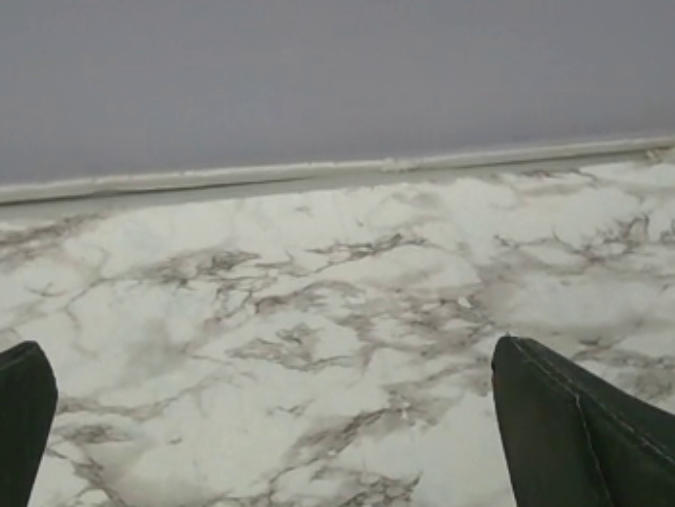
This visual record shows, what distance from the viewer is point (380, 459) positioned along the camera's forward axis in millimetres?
510

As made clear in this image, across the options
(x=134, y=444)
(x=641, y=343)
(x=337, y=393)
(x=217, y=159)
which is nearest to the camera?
(x=134, y=444)

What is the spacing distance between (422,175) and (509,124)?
10.1cm

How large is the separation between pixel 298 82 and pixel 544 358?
0.552 m

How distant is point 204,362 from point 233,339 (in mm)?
29

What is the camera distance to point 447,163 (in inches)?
28.79

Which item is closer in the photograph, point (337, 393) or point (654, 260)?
point (337, 393)

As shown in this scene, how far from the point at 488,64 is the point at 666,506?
0.637m

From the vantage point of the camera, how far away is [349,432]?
52.1 centimetres

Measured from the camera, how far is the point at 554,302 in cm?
61.6

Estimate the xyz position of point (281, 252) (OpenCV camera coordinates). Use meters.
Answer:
(-0.047, -0.001, 0.632)

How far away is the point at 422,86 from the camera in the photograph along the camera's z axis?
683 mm

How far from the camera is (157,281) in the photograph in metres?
0.600

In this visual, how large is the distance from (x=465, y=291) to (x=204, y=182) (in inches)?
9.95

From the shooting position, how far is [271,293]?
1.972 ft

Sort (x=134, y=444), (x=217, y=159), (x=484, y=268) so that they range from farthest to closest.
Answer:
(x=217, y=159) > (x=484, y=268) > (x=134, y=444)

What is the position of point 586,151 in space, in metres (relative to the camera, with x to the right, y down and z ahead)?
(0.245, -0.100, 0.756)

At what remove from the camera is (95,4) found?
1.840 ft

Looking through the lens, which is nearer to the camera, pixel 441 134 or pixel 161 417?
pixel 161 417

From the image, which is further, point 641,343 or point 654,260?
point 654,260

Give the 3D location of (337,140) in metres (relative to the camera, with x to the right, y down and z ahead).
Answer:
(-0.001, -0.105, 0.706)

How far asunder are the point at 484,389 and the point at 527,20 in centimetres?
31.9

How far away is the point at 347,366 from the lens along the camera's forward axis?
55.8cm
